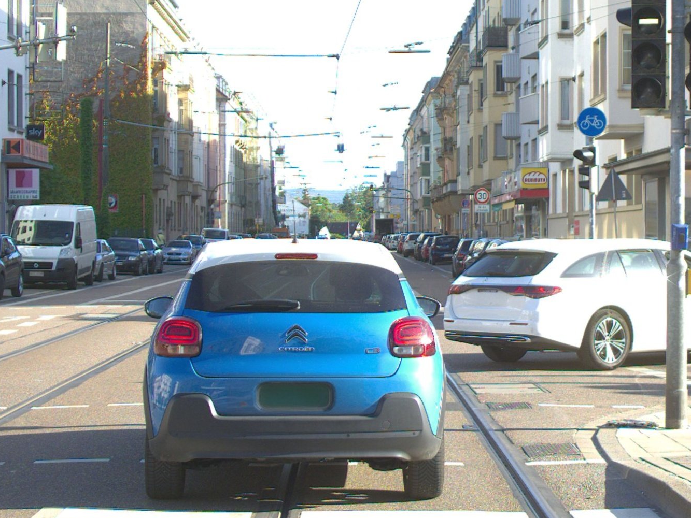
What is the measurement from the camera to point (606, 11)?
191 feet

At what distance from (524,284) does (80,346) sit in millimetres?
7466

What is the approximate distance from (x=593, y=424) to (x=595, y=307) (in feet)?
17.7

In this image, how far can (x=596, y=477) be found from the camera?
11208mm

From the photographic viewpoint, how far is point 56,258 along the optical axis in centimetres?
5104

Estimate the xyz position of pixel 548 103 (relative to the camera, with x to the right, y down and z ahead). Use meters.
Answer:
(8.25, -6.27, 72.02)

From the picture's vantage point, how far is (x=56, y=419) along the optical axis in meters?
14.6

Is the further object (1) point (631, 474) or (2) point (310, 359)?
(1) point (631, 474)

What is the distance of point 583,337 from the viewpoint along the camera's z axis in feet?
64.1

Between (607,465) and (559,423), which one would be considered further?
(559,423)

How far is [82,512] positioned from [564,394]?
806cm

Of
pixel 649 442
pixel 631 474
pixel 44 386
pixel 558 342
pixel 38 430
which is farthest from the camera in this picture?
pixel 558 342

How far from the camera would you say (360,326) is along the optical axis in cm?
949

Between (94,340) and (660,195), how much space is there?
24285 mm

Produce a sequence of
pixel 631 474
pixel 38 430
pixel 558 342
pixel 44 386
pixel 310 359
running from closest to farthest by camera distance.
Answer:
pixel 310 359
pixel 631 474
pixel 38 430
pixel 44 386
pixel 558 342

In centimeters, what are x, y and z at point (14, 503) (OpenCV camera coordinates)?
(-187, 137, 1007)

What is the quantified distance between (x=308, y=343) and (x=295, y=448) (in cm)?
55

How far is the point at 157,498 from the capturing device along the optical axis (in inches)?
381

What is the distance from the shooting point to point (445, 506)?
9.69m

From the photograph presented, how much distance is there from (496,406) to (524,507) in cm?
585

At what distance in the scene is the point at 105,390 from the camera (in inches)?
684

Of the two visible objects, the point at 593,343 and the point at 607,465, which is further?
the point at 593,343

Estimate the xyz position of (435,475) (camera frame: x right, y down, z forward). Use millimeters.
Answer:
(486, 1171, 9645)
